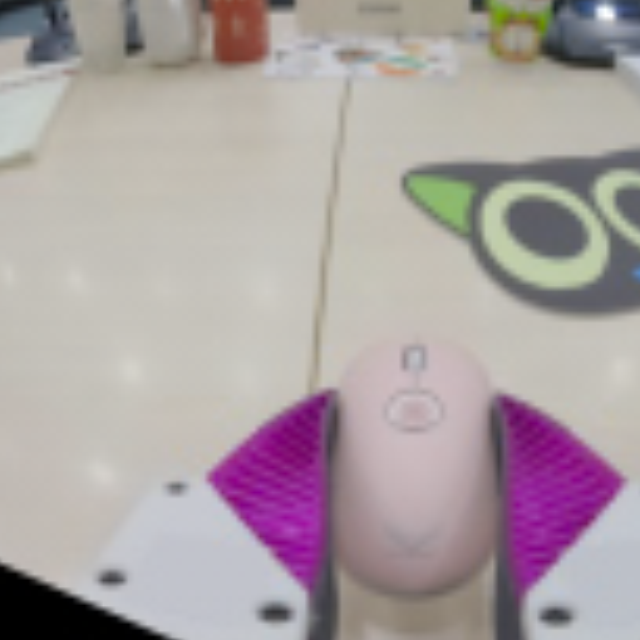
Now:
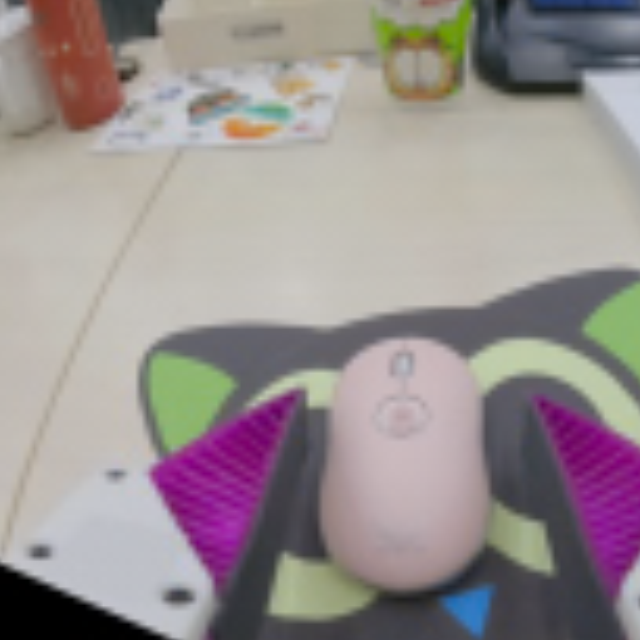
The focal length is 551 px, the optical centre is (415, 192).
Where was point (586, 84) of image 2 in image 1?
[618, 61]
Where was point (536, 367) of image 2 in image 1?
[636, 182]
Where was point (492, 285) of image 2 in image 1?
[598, 150]
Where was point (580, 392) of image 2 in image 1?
out of view
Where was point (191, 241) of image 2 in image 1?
[396, 126]
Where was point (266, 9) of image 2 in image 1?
out of view
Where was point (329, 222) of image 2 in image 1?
[487, 120]
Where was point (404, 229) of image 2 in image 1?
[536, 124]
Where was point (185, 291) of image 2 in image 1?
[409, 150]
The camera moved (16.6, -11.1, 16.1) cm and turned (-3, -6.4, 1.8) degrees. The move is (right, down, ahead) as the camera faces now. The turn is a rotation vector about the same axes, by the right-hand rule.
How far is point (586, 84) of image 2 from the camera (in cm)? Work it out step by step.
In image 1: (618, 61)
Lens distortion: too large to triangulate
Depth ≈ 39.5 cm
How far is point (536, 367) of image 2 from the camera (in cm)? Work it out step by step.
In image 1: (636, 182)
Lens distortion: too large to triangulate
Depth ≈ 22.5 cm
